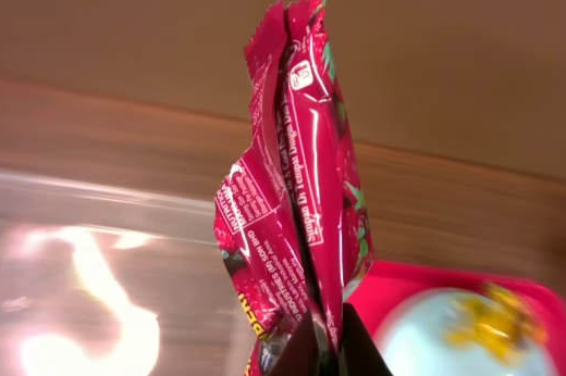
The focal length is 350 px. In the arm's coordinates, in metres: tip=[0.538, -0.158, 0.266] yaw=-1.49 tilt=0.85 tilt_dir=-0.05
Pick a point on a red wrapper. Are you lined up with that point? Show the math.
Red wrapper: pixel (296, 207)
Going straight down, the gripper lands at: (291, 333)
Offset right in the image ≈ -0.012 m
Offset up in the image ≈ 0.025 m
Image right, in the arm's axes = (cos(yaw), sin(yaw)) = (cos(-1.49), sin(-1.49)) = (0.081, -0.997)
Image up, in the arm's axes = (-sin(yaw), cos(yaw)) = (0.997, 0.081)
Move = offset right × image right + offset up × image up = -0.012 × (0.081, -0.997) + 0.025 × (0.997, 0.081) = (0.024, 0.014) m
Goal = tip + move = (0.538, -0.158) + (0.024, 0.014) = (0.562, -0.144) m
Length of the move = √(0.024² + 0.014²) = 0.028 m
Lined up (within 0.02 m)? 0.028 ≥ 0.02, so no
